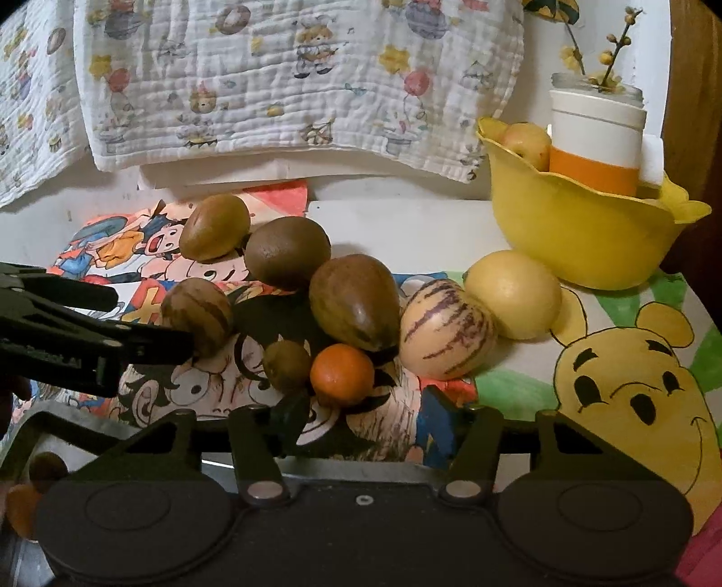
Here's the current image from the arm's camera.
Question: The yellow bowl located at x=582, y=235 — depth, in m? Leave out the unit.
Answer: 0.187

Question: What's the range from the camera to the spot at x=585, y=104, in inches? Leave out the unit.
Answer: 6.3

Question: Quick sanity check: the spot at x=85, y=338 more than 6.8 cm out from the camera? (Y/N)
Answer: Y

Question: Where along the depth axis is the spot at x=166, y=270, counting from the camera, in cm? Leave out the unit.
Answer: 28.1

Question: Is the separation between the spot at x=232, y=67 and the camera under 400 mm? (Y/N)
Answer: Y

